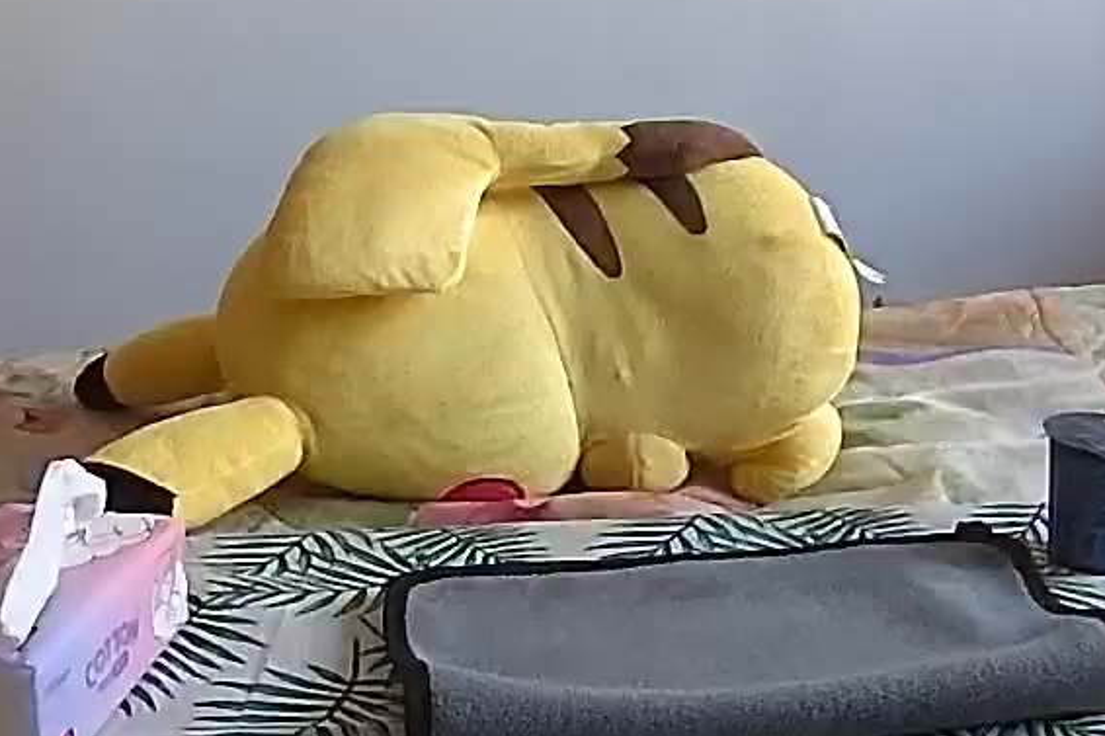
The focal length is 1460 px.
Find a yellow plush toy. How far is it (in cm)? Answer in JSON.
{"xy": [524, 340], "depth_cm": 81.9}
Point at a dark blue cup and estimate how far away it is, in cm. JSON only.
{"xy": [1104, 487], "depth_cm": 64.2}
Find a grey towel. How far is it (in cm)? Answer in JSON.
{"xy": [748, 643], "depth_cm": 58.3}
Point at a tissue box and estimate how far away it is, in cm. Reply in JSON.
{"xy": [16, 653], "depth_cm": 48.4}
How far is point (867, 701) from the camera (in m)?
0.515
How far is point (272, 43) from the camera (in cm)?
176.6
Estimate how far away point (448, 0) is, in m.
1.747
